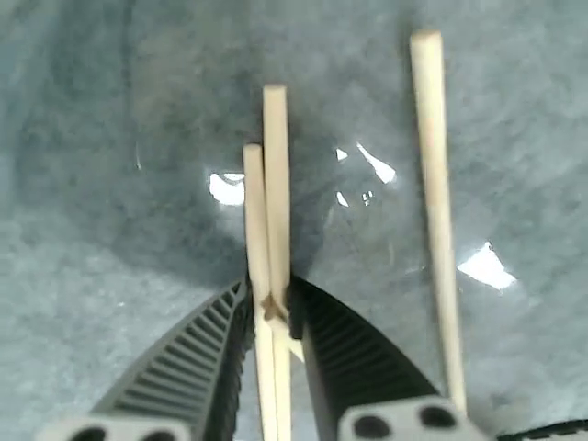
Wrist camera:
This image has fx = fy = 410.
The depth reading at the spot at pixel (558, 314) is 16 centimetres.
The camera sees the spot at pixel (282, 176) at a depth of 11 centimetres.
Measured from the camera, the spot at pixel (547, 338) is 16 centimetres away.
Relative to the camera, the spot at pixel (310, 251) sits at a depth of 12 centimetres.
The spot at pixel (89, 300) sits 12 centimetres from the camera.
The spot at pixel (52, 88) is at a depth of 9 centimetres.
